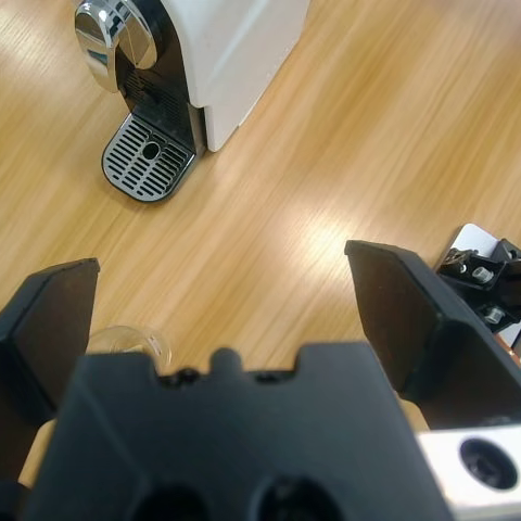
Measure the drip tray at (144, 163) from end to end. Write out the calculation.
True span ≈ 8.4 cm
Edge pixels: (110, 141), (177, 184)
Apparent span = sqrt((177 - 110)^2 + (184 - 141)^2) = 80 px
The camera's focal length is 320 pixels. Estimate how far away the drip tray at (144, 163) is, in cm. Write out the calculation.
Distance from the camera = focal length * true span / apparent span = 320 * 8.4 / 80 = 33.6 cm
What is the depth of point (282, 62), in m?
0.366
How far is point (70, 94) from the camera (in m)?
0.370
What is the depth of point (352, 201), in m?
0.361
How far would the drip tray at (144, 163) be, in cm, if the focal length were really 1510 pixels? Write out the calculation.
Distance from the camera = focal length * true span / apparent span = 1510 * 8.4 / 80 = 158.6 cm
